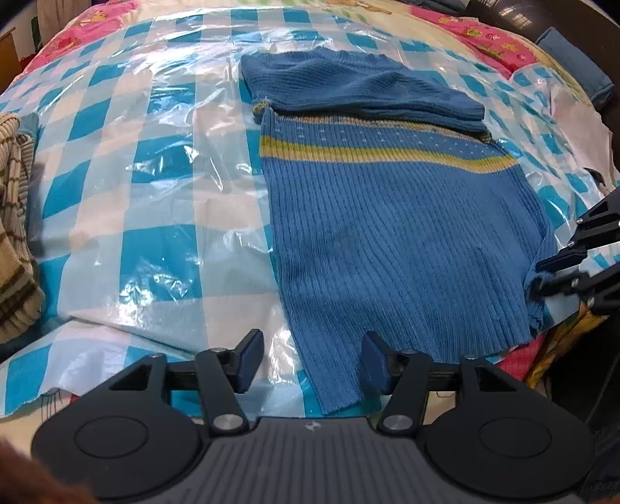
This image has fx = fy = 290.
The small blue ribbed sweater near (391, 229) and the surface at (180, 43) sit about 0.45 metres from each other.
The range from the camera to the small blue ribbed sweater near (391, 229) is 0.22 metres.
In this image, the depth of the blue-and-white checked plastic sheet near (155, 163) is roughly 0.21 metres.
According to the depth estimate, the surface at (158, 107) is 0.25 metres from the camera.
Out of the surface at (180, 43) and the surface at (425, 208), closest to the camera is the surface at (425, 208).
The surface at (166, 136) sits 0.23 metres from the camera.
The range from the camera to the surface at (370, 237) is 0.22 metres.
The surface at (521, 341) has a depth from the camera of 0.20 metres.
